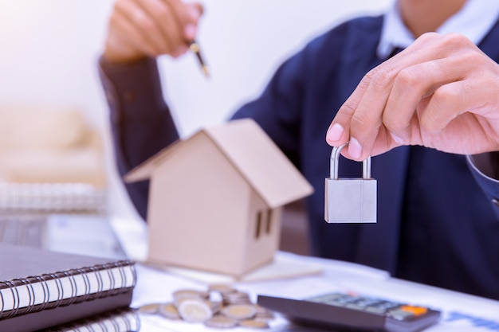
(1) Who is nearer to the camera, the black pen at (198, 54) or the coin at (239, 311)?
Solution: The coin is closer to the camera.
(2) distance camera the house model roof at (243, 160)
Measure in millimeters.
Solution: Around 945 mm.
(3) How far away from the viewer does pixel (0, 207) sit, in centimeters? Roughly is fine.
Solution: 119 cm, roughly.
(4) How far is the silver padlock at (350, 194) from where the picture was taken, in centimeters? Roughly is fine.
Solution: Looks like 69 cm.
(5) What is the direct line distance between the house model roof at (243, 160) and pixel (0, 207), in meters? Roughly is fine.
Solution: ~0.38 m
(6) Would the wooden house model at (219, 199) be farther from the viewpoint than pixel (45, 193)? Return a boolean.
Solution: False
